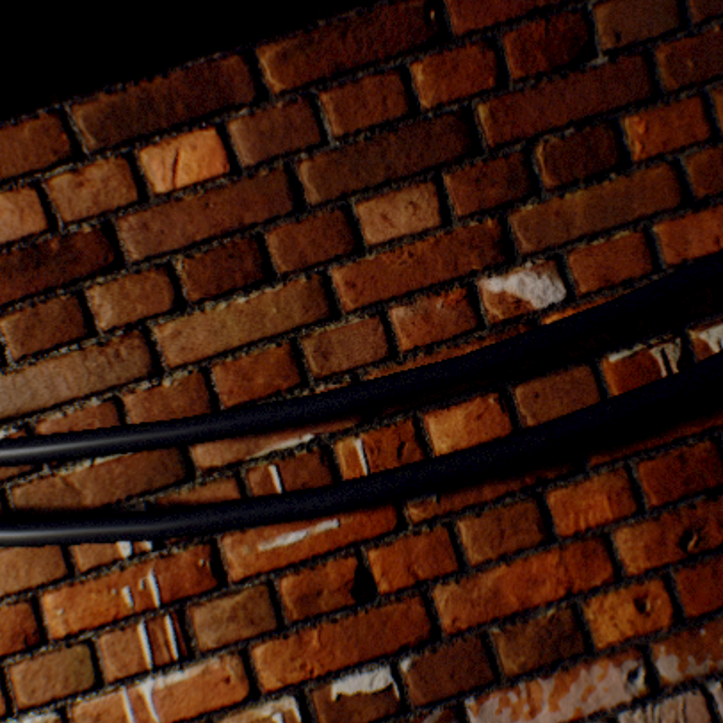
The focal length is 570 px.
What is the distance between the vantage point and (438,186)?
94 centimetres

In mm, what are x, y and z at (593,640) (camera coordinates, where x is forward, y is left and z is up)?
(910, -383, -453)

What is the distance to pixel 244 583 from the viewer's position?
100cm

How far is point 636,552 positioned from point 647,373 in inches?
11.7

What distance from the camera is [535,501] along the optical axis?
0.93 metres

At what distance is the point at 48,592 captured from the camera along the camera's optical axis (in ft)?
3.42

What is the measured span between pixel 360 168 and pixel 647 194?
0.49m

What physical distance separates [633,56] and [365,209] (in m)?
0.51

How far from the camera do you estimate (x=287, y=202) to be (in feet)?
3.16

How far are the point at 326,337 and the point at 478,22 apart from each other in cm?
57

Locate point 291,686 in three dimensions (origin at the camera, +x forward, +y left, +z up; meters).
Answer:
(0.98, 0.11, -0.53)

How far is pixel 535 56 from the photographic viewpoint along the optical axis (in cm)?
90

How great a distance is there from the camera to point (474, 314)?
94 cm

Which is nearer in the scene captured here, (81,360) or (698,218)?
(698,218)

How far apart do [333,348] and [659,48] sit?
739mm

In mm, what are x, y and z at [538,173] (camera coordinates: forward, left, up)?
(918, -301, 318)

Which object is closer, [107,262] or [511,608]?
[511,608]

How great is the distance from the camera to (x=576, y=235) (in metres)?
0.92

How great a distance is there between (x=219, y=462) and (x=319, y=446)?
0.17m

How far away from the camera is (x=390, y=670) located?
0.96 m
